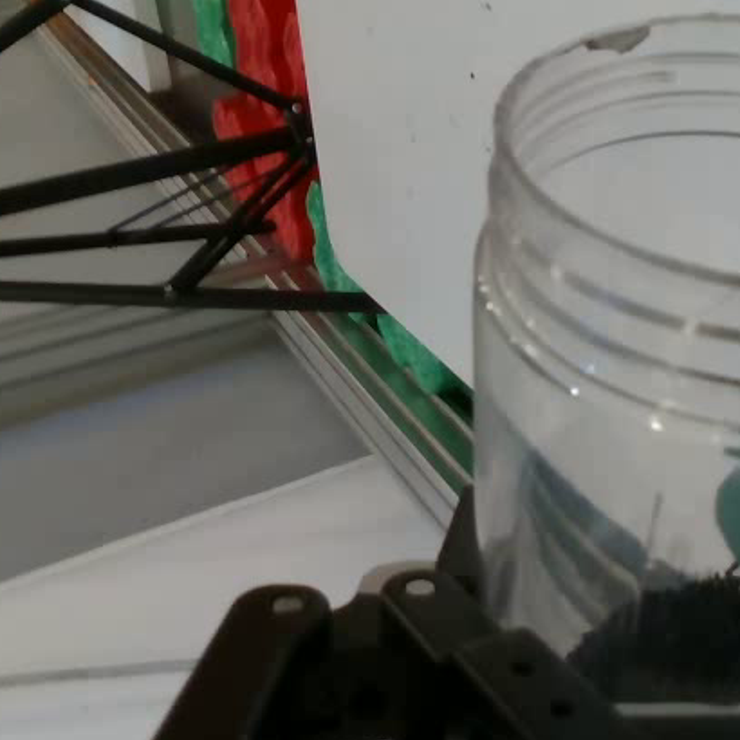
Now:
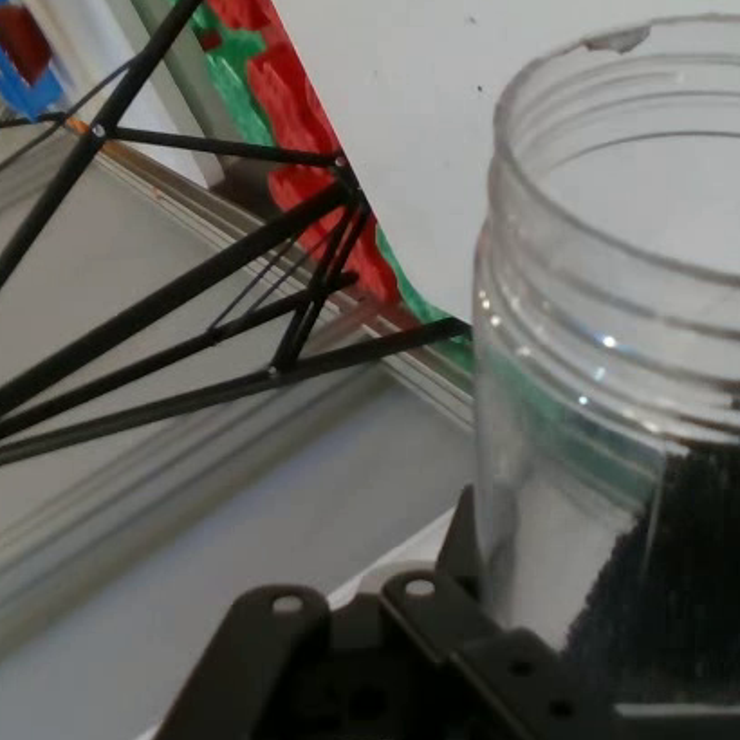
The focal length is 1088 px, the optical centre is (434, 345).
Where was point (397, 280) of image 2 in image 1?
[315, 243]
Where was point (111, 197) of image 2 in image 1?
[40, 71]
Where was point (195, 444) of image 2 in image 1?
[60, 340]
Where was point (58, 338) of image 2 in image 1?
out of view
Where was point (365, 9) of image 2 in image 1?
out of view
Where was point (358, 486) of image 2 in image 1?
[213, 430]
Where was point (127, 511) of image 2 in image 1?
out of view
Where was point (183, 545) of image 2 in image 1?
[16, 437]
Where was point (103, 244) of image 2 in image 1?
[19, 115]
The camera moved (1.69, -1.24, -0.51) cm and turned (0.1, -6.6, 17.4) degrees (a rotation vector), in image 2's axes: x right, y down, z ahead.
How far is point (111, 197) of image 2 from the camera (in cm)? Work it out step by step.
Same point in image 1: (40, 71)
Lens distortion: small
Without the rotation = (40, 71) rotated by (-0.1, 6.6, -17.4) degrees = (115, 190)
Disparity in y = 190 - 197 = -7 px, too small to triangulate
Depth: about 227.3 cm
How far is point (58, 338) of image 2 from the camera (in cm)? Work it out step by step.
Same point in image 1: out of view, so can't triangulate
Depth: about 180.3 cm
